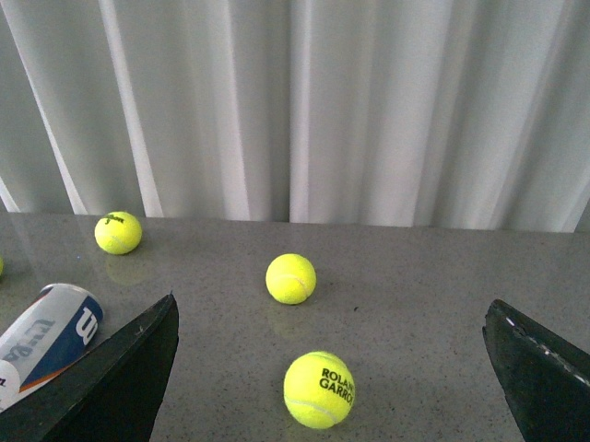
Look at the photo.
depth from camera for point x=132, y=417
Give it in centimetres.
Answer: 7.9
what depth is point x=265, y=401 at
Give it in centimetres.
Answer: 37.6
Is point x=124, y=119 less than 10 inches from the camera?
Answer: No.
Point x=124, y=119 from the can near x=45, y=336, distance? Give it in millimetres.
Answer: 401
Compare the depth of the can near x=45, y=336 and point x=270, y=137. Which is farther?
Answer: point x=270, y=137
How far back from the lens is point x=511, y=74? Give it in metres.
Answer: 0.552
